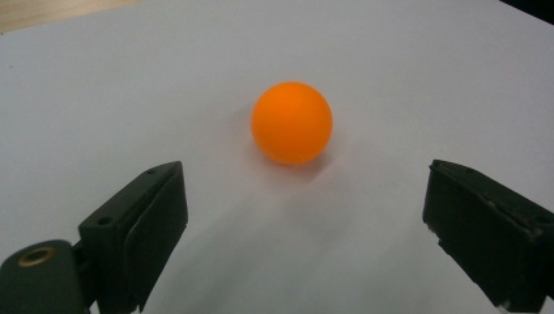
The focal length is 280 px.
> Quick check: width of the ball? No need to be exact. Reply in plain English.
Close to 4cm.
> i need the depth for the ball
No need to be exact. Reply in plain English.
It's roughly 12cm from the lens.
